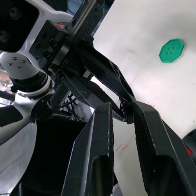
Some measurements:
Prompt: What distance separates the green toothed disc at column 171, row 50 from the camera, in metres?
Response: 0.27 metres.

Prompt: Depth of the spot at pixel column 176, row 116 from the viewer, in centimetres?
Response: 23 centimetres.

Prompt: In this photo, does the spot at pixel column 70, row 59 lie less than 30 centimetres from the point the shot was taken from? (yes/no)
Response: Yes.

